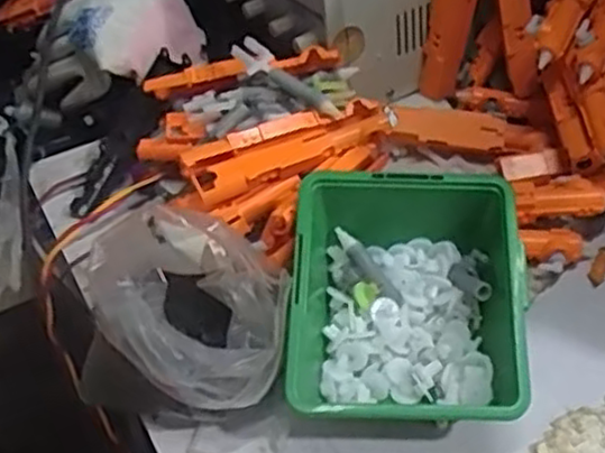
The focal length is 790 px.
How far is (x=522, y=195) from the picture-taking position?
435 millimetres

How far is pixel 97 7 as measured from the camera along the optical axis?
1.704 ft

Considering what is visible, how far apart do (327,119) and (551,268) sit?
0.501 feet

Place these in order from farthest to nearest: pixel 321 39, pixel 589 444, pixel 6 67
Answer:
pixel 6 67, pixel 321 39, pixel 589 444

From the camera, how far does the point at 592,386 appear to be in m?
0.389

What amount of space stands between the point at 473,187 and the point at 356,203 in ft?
0.202

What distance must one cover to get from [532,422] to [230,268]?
164mm

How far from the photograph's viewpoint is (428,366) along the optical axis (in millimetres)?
391

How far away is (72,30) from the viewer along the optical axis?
52.1cm

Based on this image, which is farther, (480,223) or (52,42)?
(52,42)

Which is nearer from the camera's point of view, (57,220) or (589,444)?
(589,444)

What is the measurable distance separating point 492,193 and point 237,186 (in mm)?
138

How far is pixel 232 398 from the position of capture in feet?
1.179

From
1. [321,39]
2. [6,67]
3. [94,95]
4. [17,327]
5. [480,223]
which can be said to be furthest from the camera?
[17,327]

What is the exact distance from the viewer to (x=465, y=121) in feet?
1.604

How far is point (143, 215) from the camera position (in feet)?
1.239

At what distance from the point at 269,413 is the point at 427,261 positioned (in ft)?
0.372

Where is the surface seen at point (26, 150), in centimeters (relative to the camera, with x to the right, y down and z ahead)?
(-17.4, -4.8, 51.9)

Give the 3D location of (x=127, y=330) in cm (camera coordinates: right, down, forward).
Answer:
(-7.9, 4.7, 37.1)

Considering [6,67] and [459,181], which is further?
[6,67]

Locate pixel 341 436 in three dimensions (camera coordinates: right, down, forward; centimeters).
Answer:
(1.9, 10.1, 38.2)

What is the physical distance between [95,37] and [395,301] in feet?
0.824

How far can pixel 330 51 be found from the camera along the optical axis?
46.4 cm
